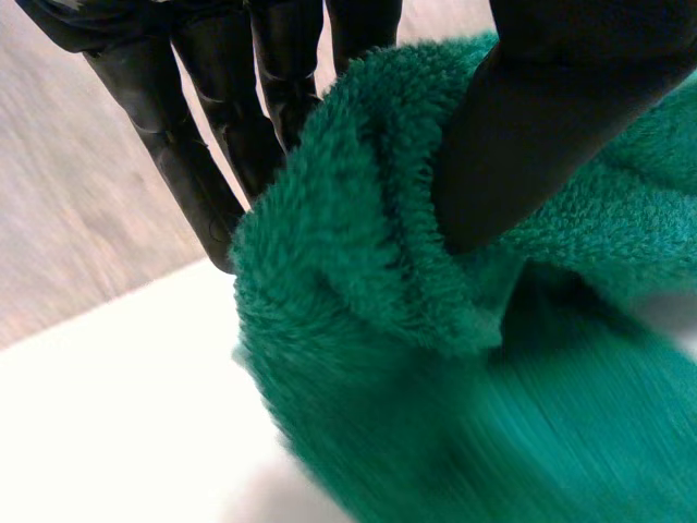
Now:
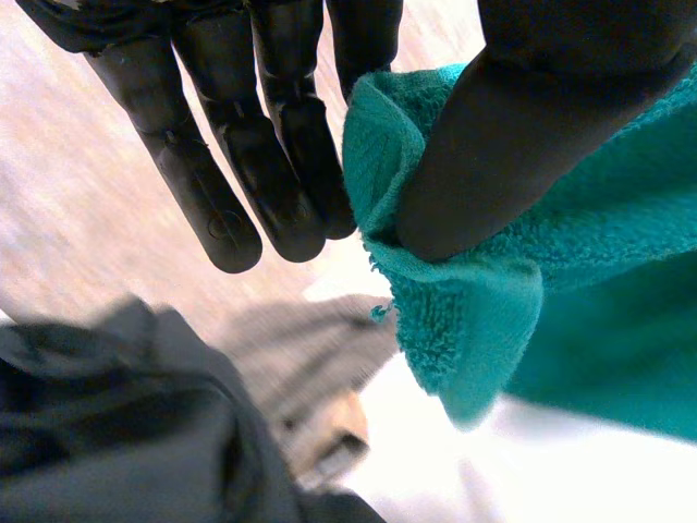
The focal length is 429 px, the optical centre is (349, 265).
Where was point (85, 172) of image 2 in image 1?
out of view
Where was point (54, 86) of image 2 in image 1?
out of view
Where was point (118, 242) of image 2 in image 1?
out of view
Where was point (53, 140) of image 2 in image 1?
out of view
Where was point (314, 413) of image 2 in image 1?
out of view
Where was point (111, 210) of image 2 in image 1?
out of view
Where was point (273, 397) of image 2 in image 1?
out of view
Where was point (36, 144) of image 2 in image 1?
out of view
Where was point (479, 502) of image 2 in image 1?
out of view
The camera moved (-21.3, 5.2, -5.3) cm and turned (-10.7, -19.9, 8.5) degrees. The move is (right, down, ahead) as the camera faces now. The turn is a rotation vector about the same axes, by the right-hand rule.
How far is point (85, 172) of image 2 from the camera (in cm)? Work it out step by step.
Match in image 1: out of view, so can't triangulate
Estimated depth ≈ 57.3 cm
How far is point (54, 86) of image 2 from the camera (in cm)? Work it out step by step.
Match in image 1: out of view, so can't triangulate
Estimated depth ≈ 54.4 cm
